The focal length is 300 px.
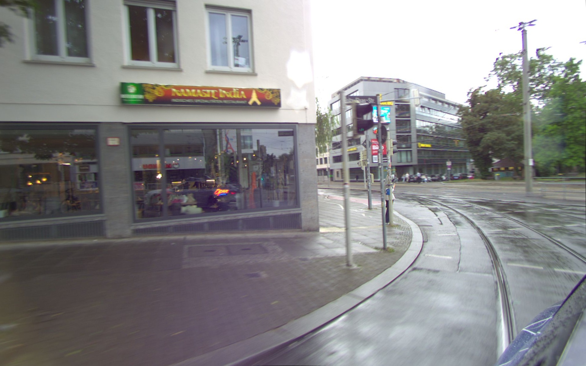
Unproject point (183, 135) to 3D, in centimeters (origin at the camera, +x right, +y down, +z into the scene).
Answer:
(-313, -127, 901)

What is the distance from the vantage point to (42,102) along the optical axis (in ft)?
22.6

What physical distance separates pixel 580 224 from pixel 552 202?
8475mm

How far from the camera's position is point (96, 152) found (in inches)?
281

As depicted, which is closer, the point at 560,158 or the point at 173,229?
the point at 173,229

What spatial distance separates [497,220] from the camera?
35.8 ft

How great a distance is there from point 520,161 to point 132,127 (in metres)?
56.4

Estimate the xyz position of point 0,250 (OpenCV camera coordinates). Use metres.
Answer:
(-5.82, 1.37, 6.11)

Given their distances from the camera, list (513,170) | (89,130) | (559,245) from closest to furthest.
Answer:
(559,245) → (89,130) → (513,170)

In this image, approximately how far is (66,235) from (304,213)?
5950 millimetres

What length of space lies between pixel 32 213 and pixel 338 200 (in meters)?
17.4

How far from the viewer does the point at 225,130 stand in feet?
28.7

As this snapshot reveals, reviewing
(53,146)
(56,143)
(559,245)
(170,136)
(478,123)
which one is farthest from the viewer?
(478,123)

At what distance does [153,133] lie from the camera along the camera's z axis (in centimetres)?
843

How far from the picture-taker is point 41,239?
690cm

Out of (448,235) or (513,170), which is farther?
(513,170)

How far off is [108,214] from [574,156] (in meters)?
46.0

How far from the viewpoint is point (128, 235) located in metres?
7.44

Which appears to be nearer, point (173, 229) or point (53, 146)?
point (173, 229)

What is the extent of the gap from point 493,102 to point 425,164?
25837mm

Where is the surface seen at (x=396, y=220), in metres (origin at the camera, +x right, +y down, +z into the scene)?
(3.94, 1.46, 11.10)

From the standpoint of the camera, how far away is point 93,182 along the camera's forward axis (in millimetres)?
7542

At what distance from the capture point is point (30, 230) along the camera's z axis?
22.5 ft
